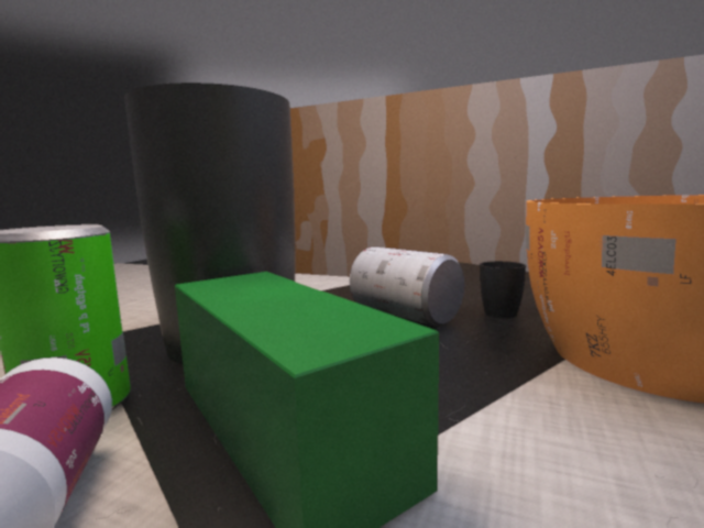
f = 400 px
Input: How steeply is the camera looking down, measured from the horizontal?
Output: about 10°
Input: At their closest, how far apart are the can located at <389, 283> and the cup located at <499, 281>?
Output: about 2.3 cm
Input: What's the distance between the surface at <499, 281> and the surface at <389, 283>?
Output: about 11.7 cm
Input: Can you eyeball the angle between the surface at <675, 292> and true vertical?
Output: about 7°
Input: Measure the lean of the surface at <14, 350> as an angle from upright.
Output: about 0°
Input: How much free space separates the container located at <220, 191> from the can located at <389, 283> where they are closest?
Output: about 7.5 cm
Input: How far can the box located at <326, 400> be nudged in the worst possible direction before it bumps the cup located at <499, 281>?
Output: about 23.5 cm
